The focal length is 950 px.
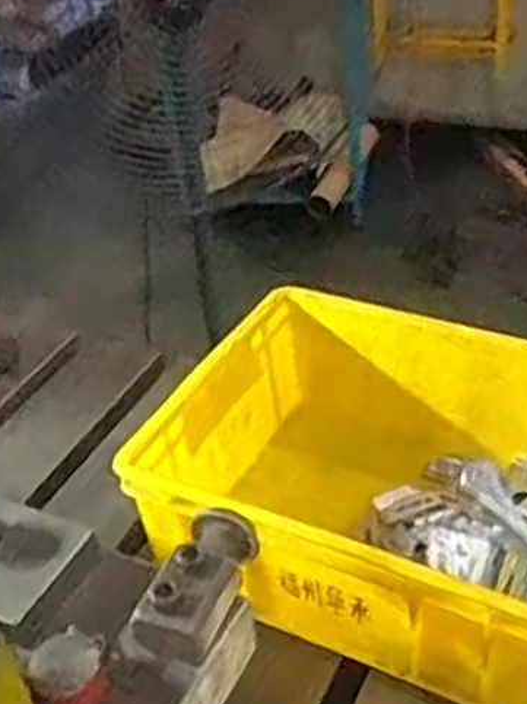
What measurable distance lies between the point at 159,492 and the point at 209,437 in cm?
12.8

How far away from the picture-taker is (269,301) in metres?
0.844

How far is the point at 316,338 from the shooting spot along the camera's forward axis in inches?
34.38

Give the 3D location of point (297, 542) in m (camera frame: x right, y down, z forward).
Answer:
(0.022, 0.126, 0.625)

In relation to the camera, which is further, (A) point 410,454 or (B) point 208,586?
(A) point 410,454

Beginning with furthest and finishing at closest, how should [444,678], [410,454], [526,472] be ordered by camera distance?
[410,454] → [526,472] → [444,678]

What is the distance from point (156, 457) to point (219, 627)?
22.3cm

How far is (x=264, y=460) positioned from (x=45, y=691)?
37.3 cm

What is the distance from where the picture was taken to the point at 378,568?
0.602 metres

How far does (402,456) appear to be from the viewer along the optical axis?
0.904m

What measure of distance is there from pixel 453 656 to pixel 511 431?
0.259m

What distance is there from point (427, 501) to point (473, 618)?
0.191 meters

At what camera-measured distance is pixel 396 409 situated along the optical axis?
2.884 ft

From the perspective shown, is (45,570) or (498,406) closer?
(45,570)

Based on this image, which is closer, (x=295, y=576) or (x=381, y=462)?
(x=295, y=576)

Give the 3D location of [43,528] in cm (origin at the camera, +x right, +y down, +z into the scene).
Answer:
(-14.4, 11.6, 62.5)

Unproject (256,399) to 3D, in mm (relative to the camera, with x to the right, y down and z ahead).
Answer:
(-6, 43, 858)

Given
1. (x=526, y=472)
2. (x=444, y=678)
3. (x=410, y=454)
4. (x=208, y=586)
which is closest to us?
(x=208, y=586)

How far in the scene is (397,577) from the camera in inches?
23.53

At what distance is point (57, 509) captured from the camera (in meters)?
0.881

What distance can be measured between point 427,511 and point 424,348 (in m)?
0.146

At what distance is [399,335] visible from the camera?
0.828 m

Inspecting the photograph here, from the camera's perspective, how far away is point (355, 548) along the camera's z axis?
0.609 metres
